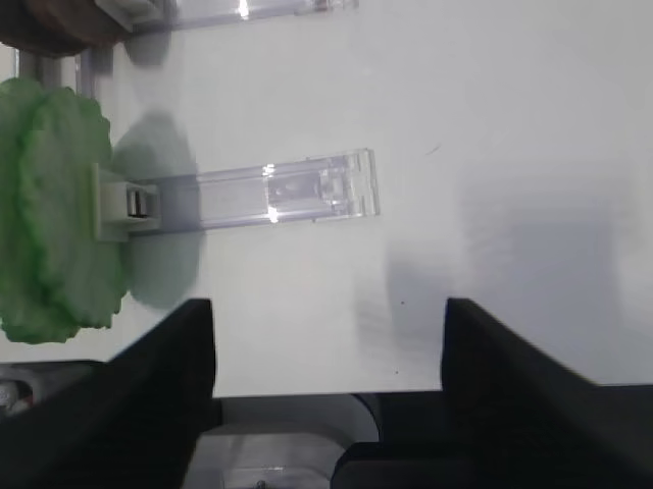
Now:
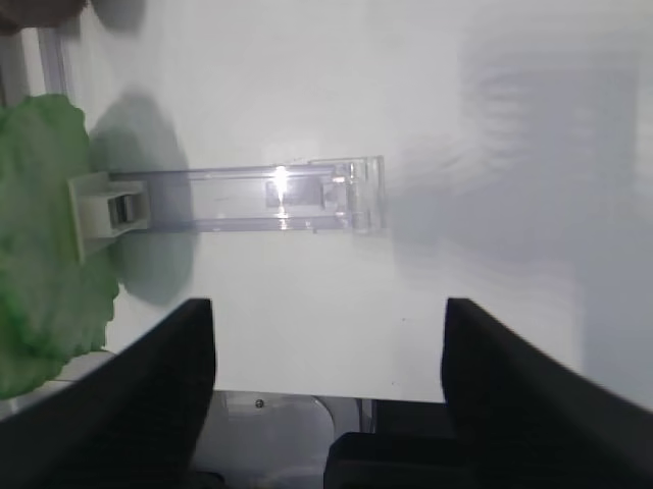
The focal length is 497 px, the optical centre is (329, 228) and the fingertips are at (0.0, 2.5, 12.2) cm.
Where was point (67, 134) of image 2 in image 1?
[96, 131]
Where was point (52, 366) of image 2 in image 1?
[60, 329]
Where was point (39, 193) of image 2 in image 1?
[69, 160]
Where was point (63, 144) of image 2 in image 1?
[92, 135]
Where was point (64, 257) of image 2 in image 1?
[82, 228]
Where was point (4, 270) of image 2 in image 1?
[33, 202]
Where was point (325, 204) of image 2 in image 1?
[323, 195]
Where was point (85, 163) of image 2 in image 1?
[107, 164]
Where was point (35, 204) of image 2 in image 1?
[64, 167]
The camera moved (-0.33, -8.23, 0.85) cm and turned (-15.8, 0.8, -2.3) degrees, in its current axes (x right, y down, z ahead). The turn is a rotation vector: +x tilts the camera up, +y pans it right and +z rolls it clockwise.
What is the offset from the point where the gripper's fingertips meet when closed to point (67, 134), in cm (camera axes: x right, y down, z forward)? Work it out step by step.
In image 1: (96, 131)
Lens distortion: small
Without the rotation = (96, 131) rotated by (15.8, -0.8, 2.3) degrees = (70, -36)
Parallax in y = -36 - 134 = -170 px
Pixels from centre = -36 - 228 = -264 px
Depth = (focal length × move down - pixels from centre × move ahead) / parallax = (497 × (-8.23) - (-264) × 0.85) / (-170) = (-4090.31 - (-224.4)) / (-170) = -3865.91 / (-170) = 22.7 cm
Right of the camera = (x - centre x) × depth / focal length = (67 - 329) × 22.7 / 497 = -12.0 cm
Down from the camera = (y - centre y) × depth / focal length = (134 - 228) × 22.7 / 497 = -4.3 cm
From the fingertips = (right, down, depth) - fingertips = (-12.0, -4.3, 22.7) - (0.0, 2.5, 12.2) = (-12.0, -6.8, 10.5) cm
Between the fingers? no
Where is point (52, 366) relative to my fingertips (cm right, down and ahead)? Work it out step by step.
In image 1: (60, 329)
Lens distortion: small
Without the rotation = (60, 329) rotated by (15.8, -0.8, 2.3) degrees = (54, 180)
Parallax in y = 180 - 366 = -186 px
Pixels from centre = 180 - 228 = -48 px
Depth = (focal length × move down - pixels from centre × move ahead) / parallax = (497 × (-8.23) - (-48) × 0.85) / (-186) = (-4090.31 - (-40.8)) / (-186) = -4049.51 / (-186) = 21.8 cm
Right of the camera ≈ -12.0 cm
Down from the camera ≈ 6.0 cm
From the fingertips = (right, down, depth) - fingertips = (-12.0, 6.0, 21.8) - (0.0, 2.5, 12.2) = (-12.0, 3.5, 9.6) cm
Between the fingers? no
